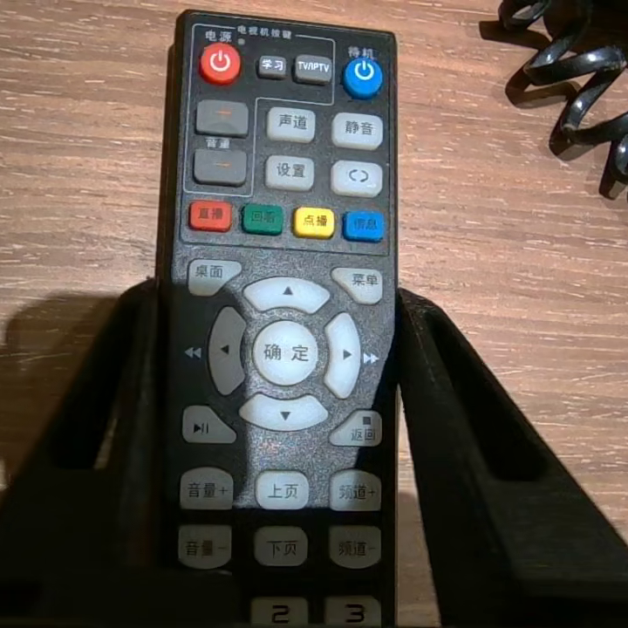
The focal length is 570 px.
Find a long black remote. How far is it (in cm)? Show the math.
Position in the image: (280, 229)
Edges: (161, 318), (394, 318)
Size in the image = 394 − 161 = 233 px
Real size ≈ 3.8 cm
Depth = focal length × real size / size in the image = 570 × 3.8 / 233 = 9.3 cm
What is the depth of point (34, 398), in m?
0.12
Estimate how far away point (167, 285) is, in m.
0.09
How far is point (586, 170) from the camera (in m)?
0.14
